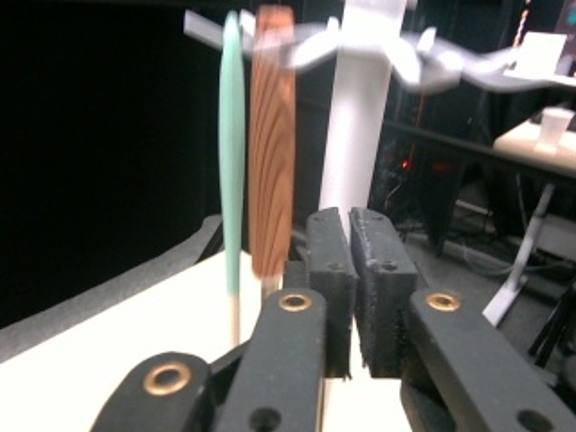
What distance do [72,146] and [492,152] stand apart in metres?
1.183

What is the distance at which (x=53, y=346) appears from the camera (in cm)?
54.0

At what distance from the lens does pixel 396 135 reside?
44.92 inches

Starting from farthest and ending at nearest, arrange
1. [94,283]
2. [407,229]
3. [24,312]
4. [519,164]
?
[407,229], [94,283], [24,312], [519,164]

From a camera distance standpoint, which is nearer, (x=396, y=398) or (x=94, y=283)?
(x=396, y=398)

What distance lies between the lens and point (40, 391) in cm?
48.0

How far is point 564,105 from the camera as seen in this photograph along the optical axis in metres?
1.402

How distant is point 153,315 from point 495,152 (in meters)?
0.884

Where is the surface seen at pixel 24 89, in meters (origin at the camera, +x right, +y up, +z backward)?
(-0.686, 0.332, -1.056)

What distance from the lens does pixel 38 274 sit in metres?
1.230

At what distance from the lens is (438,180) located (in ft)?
5.549

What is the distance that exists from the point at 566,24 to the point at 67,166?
161.4cm

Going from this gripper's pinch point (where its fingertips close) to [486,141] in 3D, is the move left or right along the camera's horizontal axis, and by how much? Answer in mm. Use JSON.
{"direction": "right", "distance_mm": 749}

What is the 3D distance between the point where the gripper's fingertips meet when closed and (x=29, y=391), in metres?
0.529

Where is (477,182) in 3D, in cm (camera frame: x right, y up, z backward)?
(102.5, 18.0, -204.5)

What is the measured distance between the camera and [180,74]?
1.405m

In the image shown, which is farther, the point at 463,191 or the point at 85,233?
the point at 463,191

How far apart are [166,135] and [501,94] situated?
4.435 feet

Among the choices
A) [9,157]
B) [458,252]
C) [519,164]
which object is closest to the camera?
[519,164]

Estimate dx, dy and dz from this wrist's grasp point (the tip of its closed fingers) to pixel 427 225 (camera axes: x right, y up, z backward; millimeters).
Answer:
(641, -40, -1687)

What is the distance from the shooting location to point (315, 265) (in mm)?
79

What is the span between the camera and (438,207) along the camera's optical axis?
1.662m

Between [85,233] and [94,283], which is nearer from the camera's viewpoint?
[85,233]

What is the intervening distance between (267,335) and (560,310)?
3.598 ft

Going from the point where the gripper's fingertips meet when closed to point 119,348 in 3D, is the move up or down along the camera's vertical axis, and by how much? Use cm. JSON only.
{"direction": "down", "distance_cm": 17.2}

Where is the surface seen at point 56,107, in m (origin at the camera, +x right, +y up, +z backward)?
(-0.645, 0.305, -1.128)

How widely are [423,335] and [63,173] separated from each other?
1.332 m
